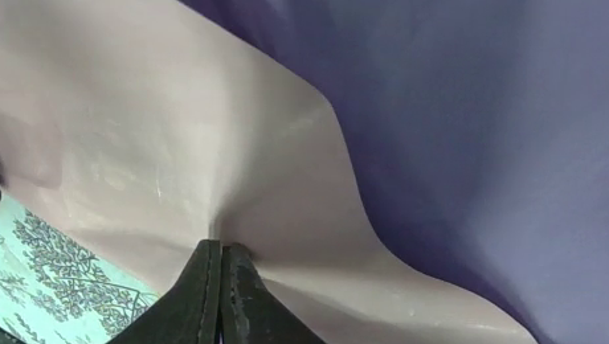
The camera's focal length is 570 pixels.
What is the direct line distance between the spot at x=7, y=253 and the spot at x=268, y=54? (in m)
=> Estimated: 0.170 m.
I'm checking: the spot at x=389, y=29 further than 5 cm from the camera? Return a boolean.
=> True
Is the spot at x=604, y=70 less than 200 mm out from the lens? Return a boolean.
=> True
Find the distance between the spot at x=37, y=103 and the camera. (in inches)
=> Its depth is about 5.8 in.
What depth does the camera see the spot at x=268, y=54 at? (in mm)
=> 110 mm, roughly.
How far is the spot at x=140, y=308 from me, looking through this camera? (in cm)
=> That's 19.3 cm.
